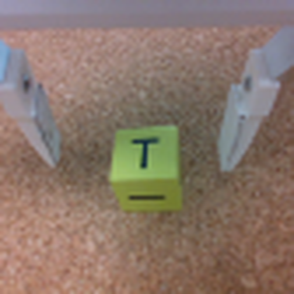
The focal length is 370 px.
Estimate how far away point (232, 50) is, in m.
0.290
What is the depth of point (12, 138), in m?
0.264
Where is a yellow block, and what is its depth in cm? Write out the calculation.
Location: (145, 169)
Endpoints: (145, 127), (145, 208)
Span in pixels = 208 − 127 = 81 px
Actual span ≈ 4.4 cm
Distance = focal length × actual span ÷ span in pixels = 370 × 4.4 ÷ 81 = 20.1 cm
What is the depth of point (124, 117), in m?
0.261
